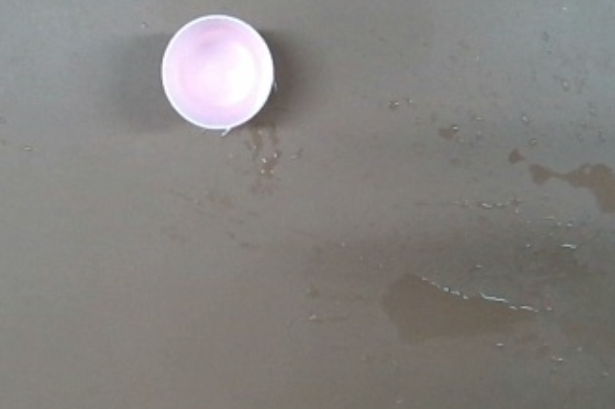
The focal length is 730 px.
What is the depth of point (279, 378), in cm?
61.9
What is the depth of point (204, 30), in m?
0.514
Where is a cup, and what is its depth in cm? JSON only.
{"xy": [219, 71], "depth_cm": 53.1}
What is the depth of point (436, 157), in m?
0.583
